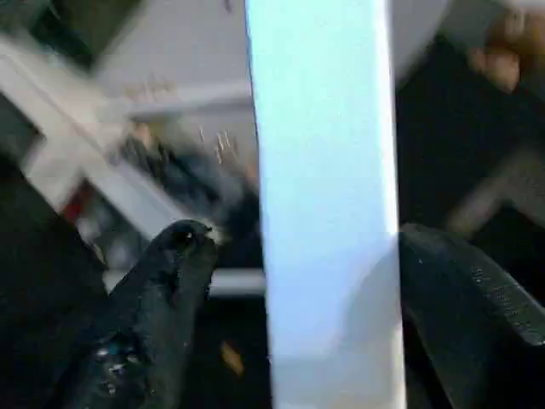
Using depth, how far is the spot at (329, 37) from the spot at (339, 123)? Measure in meters. Just the number.
Answer:
0.023
At which pixel can you see a white leg, and how far away, in meters? Not visible? Then just say "missing".
Answer:
(327, 196), 0.092 meters
need distance the spot at (272, 106) to the spot at (284, 283)
Measure in meters. Just the number.
Answer:
0.049
